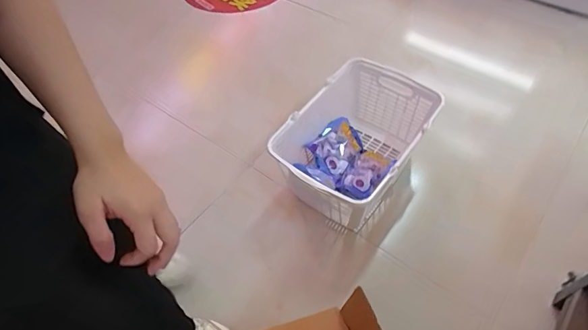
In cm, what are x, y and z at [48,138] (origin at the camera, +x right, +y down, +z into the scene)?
(-33.5, -3.6, 53.9)

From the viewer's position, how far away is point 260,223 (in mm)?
1108

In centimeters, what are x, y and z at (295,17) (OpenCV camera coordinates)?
(0.4, -64.2, 171.0)

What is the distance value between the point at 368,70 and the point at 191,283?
755 millimetres

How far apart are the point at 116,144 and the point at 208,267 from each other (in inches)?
25.77

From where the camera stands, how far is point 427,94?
1.05 m

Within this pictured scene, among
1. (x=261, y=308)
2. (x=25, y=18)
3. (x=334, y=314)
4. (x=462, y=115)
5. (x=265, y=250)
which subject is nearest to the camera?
(x=25, y=18)

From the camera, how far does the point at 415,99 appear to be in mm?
1087

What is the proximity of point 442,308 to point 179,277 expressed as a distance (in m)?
0.64

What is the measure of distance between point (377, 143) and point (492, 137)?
982mm

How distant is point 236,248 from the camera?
41.22 inches

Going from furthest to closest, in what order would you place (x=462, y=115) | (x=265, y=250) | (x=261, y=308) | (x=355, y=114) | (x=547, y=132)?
(x=462, y=115) → (x=547, y=132) → (x=355, y=114) → (x=265, y=250) → (x=261, y=308)

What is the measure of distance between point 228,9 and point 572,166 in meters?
1.58

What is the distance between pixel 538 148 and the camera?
178.0 centimetres

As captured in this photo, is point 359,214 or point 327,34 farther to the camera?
point 327,34

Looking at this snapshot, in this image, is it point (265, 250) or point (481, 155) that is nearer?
point (265, 250)

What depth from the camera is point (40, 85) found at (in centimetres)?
38.1

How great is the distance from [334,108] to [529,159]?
109.2cm

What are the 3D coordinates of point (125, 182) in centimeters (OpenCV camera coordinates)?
(-16.9, 1.8, 39.7)

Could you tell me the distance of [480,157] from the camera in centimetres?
195.5

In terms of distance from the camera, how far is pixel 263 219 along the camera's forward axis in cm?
111.7

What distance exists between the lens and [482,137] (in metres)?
1.92
